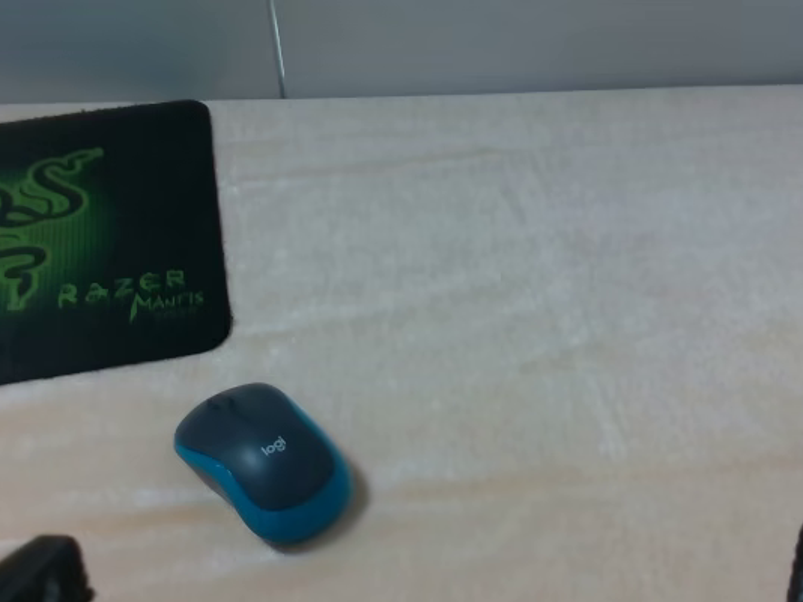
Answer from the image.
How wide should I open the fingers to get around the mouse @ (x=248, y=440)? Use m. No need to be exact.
0.05 m.

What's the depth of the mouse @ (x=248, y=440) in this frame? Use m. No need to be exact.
0.40 m.

